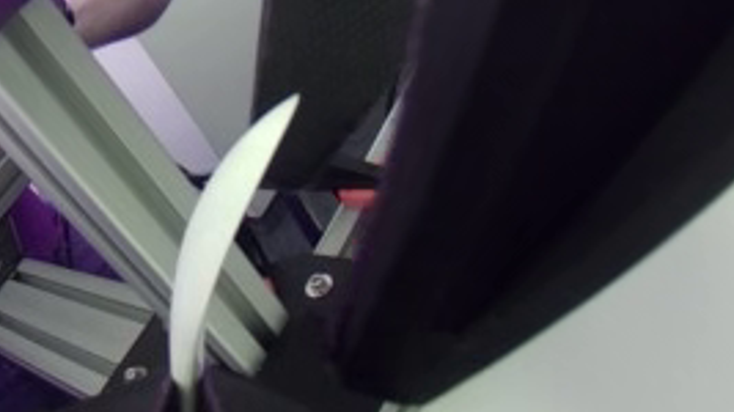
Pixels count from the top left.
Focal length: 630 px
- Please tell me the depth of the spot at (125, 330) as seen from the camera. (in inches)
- 13.9 in
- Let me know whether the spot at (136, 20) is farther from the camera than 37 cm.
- yep
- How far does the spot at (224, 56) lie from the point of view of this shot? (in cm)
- 135.6 cm
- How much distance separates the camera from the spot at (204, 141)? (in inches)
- 59.2 in
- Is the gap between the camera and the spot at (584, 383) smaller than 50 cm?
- yep
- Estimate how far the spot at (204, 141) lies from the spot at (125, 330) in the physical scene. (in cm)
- 120.4 cm
